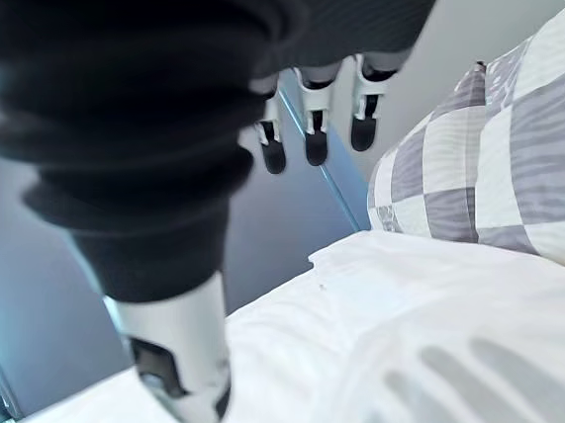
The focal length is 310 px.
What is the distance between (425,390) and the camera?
185mm

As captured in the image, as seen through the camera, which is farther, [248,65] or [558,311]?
[558,311]

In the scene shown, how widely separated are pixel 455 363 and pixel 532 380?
0.135ft

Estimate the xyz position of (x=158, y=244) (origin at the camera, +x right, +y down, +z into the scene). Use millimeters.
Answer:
(-25, 7, 63)

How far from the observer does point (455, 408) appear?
6.53 inches

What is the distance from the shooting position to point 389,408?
0.618ft

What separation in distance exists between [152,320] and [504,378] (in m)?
0.191

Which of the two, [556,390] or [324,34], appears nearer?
[324,34]

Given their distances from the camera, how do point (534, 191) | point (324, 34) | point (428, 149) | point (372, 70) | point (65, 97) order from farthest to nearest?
1. point (428, 149)
2. point (534, 191)
3. point (372, 70)
4. point (324, 34)
5. point (65, 97)

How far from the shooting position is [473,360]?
0.187m

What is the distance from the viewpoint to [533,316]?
197mm

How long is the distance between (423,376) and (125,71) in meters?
0.227

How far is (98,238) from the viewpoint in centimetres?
6.2

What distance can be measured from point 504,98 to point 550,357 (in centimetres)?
32.0

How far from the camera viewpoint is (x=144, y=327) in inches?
2.76

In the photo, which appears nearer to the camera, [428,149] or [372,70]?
[372,70]

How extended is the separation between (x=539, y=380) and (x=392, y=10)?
18.8cm

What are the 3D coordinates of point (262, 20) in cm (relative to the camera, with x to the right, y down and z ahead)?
(-0.3, -3.2, 5.5)

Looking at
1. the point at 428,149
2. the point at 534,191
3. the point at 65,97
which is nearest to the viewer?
the point at 65,97

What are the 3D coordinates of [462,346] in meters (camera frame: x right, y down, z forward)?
(0.118, 0.089, 0.202)

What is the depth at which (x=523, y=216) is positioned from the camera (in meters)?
0.316

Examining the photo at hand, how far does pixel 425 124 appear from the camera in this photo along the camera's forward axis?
582mm

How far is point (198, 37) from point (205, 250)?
0.040 metres
